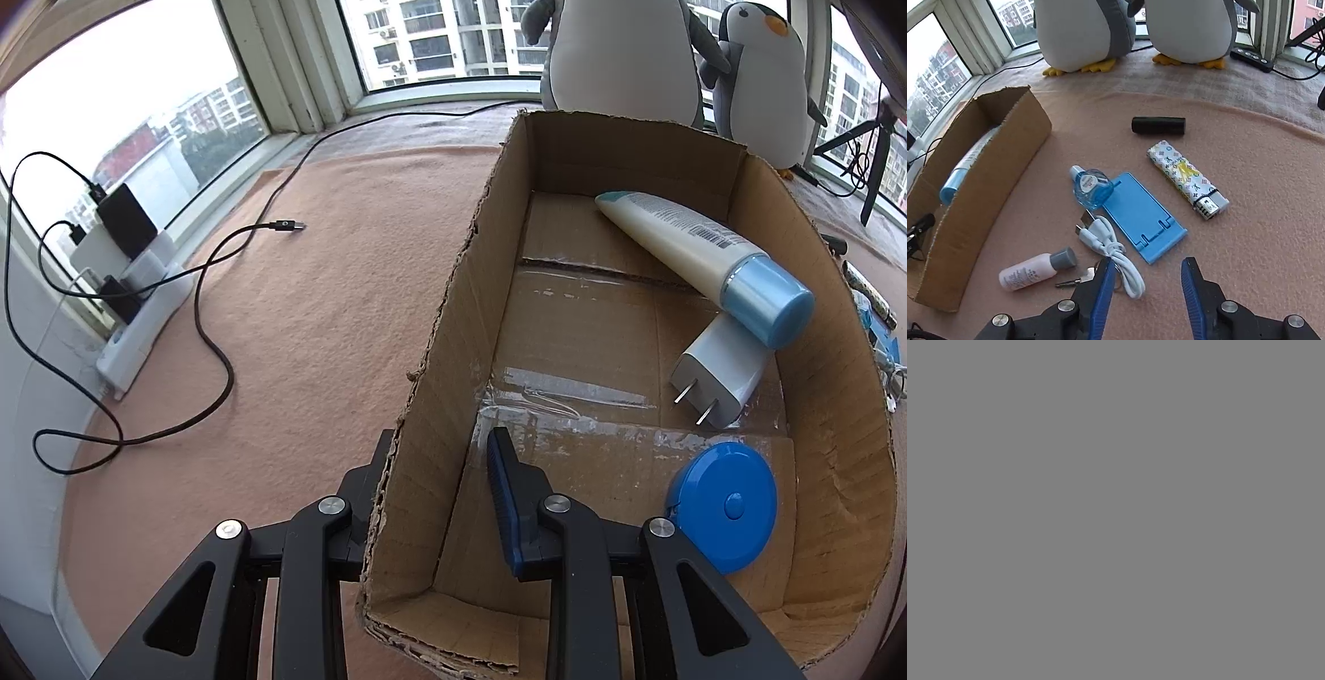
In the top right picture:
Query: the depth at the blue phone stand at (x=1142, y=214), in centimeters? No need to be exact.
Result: The depth is 17 centimeters.
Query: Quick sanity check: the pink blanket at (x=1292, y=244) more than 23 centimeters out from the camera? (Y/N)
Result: N
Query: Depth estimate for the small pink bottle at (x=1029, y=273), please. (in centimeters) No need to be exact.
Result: 15 centimeters or so.
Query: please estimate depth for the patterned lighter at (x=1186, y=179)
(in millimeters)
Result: About 169 millimeters.
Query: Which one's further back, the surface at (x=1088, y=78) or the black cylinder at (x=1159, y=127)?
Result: The surface at (x=1088, y=78) is the farther one.
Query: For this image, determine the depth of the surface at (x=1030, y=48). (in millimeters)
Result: Its depth is about 530 millimeters.
